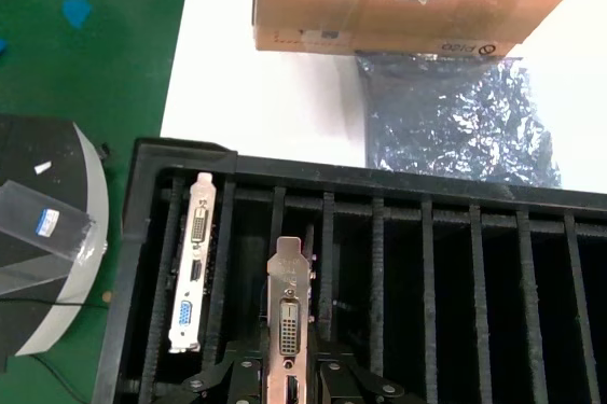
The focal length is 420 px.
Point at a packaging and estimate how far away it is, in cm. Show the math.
Position in the image: (18, 211)
Endpoints: (30, 242), (49, 197)
Size in the image = √((49 − 30)² + (242 − 197)²) = 49 px
Real size ≈ 9.9 cm
Distance from the camera = focal length × real size ÷ size in the image = 420 × 9.9 ÷ 49 = 84.9 cm
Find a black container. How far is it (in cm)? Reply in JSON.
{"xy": [459, 287], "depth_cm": 34.0}
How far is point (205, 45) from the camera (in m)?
0.520
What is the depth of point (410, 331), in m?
0.338
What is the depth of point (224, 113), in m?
0.494
